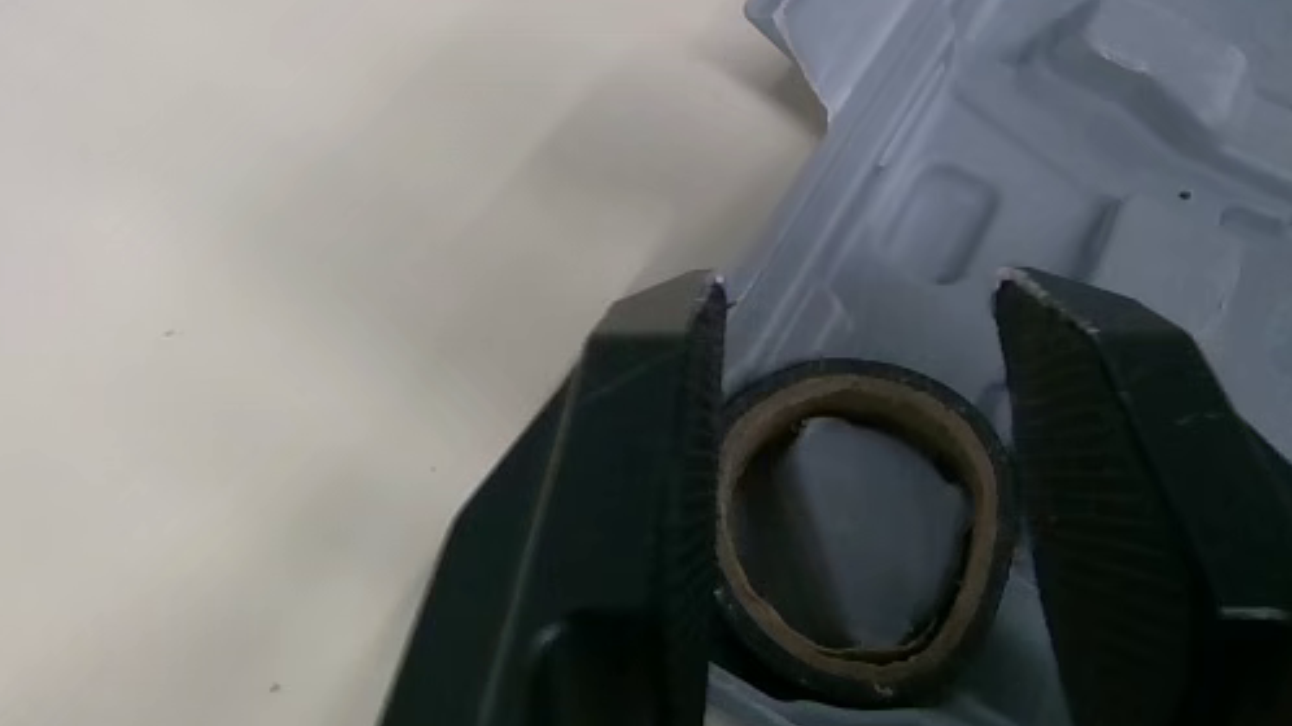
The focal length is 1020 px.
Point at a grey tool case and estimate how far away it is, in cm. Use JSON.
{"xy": [1231, 76], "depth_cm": 17.0}
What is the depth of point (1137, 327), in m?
0.077
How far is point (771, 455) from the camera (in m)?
0.131
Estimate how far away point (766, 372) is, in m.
0.137
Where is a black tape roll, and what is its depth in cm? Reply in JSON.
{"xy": [891, 400], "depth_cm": 13.2}
